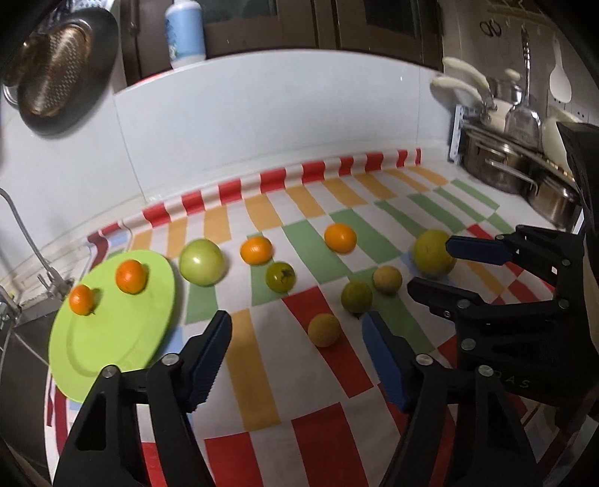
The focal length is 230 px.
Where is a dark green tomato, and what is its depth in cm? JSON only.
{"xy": [280, 276], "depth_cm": 20.8}
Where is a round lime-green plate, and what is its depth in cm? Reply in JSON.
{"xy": [112, 337], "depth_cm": 18.0}
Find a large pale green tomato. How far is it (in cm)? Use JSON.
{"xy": [202, 262], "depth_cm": 21.3}
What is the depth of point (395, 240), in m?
0.266
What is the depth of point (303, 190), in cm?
38.3
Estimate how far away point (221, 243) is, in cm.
29.1
